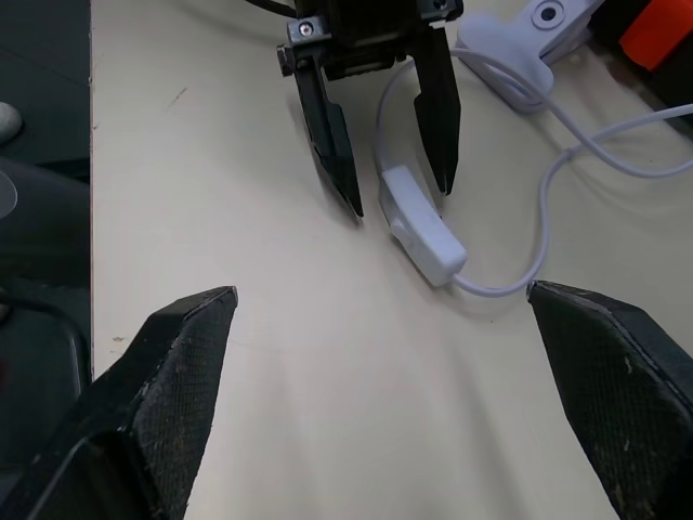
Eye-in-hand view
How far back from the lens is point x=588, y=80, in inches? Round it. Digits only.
11
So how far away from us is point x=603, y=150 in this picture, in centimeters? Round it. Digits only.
25
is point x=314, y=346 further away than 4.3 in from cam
yes
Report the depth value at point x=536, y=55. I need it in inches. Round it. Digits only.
10
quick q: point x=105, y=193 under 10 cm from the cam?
no
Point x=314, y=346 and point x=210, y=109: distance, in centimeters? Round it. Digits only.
14
